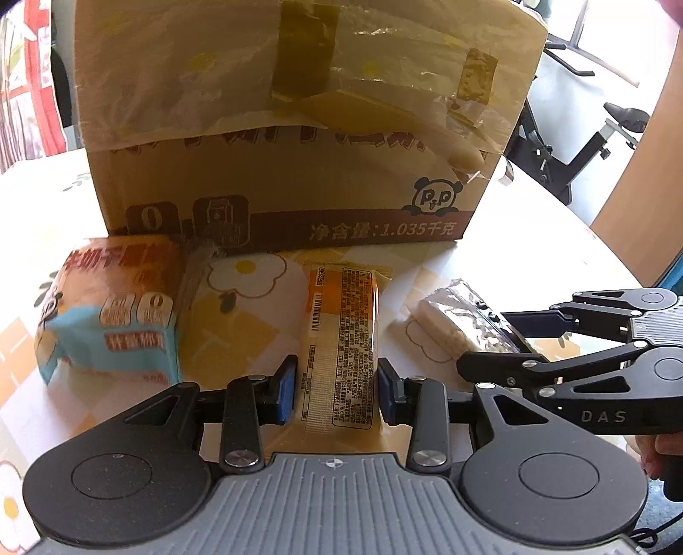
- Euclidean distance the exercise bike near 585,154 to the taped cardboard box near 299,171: 141 centimeters
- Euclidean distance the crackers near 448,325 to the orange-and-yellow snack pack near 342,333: 8 centimeters
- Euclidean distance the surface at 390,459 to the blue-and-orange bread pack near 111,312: 13 centimeters
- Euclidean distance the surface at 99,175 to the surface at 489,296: 28 centimeters
